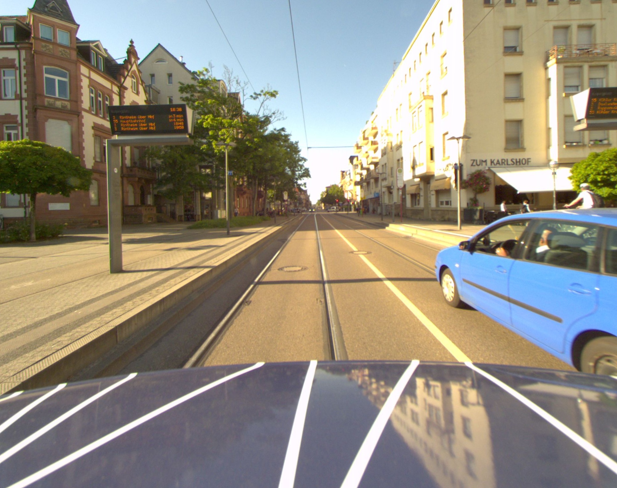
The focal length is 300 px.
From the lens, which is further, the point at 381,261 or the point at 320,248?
the point at 320,248

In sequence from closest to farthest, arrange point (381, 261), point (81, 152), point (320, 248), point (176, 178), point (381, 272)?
point (381, 272), point (381, 261), point (320, 248), point (81, 152), point (176, 178)

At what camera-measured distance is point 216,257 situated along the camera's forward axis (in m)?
8.76

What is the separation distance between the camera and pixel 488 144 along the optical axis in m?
20.2

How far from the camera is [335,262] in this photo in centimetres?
916

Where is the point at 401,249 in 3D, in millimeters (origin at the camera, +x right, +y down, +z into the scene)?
(3494, 176, 11313)

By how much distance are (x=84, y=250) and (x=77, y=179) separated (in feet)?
17.3

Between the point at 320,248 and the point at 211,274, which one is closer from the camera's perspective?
the point at 211,274

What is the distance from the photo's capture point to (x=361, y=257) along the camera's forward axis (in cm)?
969

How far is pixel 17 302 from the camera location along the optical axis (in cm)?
523

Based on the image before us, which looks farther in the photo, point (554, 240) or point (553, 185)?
point (553, 185)

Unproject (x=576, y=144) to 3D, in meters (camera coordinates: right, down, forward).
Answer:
(18.01, -6.68, 19.22)

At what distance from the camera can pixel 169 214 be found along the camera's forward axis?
3768 cm

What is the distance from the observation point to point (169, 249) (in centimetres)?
1160

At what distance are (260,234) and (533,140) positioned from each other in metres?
20.0

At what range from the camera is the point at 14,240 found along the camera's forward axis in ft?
51.7

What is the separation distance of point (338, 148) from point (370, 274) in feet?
44.7

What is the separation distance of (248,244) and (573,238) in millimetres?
9864

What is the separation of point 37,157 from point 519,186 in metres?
26.4

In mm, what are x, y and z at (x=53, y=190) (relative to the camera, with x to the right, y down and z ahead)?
(-13384, -2878, 15856)

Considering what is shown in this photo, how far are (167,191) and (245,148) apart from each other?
1323 cm

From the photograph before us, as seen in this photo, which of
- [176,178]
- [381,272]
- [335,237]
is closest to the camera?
[381,272]

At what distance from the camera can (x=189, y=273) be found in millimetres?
6740
